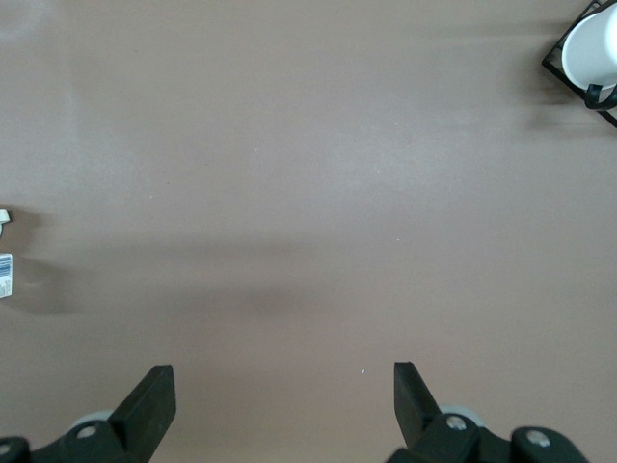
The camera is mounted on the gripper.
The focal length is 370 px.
Q1. Quick sanity check: the spot at pixel (355, 141) more than 100 cm out from the camera? Write 1 for yes and 0 for no.
A1. 0

Q2. How distant is the spot at pixel (407, 337) from the spot at pixel (154, 54)? No need to be exact. Reply in plain English.
A2. The Euclidean distance from the spot at pixel (154, 54) to the spot at pixel (407, 337) measures 59 cm.

Q3. Check whether the distance from the camera to the spot at pixel (154, 54) exceeds 20 cm. Write 1 for yes and 0 for no.
A3. 1

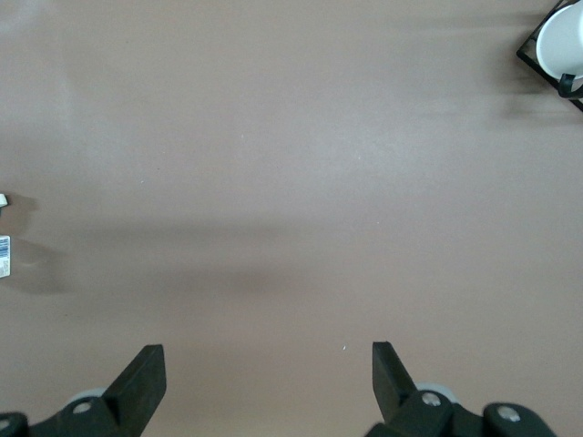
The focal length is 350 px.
Q4. Quick sanity check: the spot at pixel (117, 225) more than 100 cm out from the camera? Write 1 for yes and 0 for no.
A4. 0

Q5. How distant is the spot at pixel (466, 137) from the spot at pixel (469, 261)? No need to be exact. Reply in plain English.
A5. The Euclidean distance from the spot at pixel (469, 261) to the spot at pixel (466, 137) measures 20 cm.

Q6. Check whether the distance from the camera to the spot at pixel (116, 249) exceeds 30 cm. Write 1 for yes and 0 for no.
A6. 1

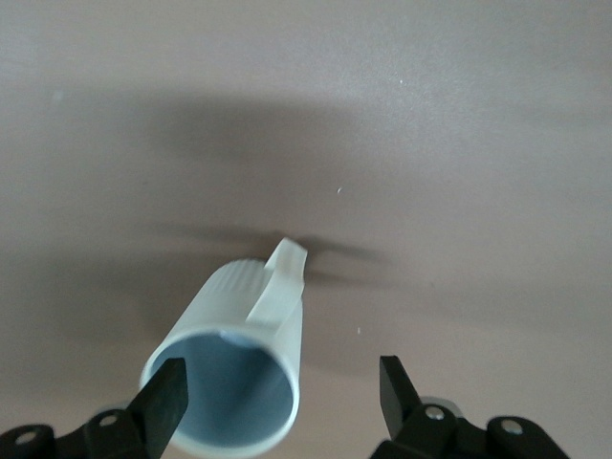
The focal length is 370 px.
Q7. Quick sanity check: the spot at pixel (244, 427) more than 40 cm out from the camera? Write 1 for yes and 0 for no.
A7. 0

Q8. How distant is the spot at pixel (216, 284) from the spot at pixel (31, 214)? No need to be exact. Reply in plain English.
A8. The Euclidean distance from the spot at pixel (31, 214) to the spot at pixel (216, 284) measures 15 cm.

Q9. Check whether the distance from the camera to the spot at pixel (171, 23) exceeds 30 cm. Write 1 for yes and 0 for no.
A9. 0

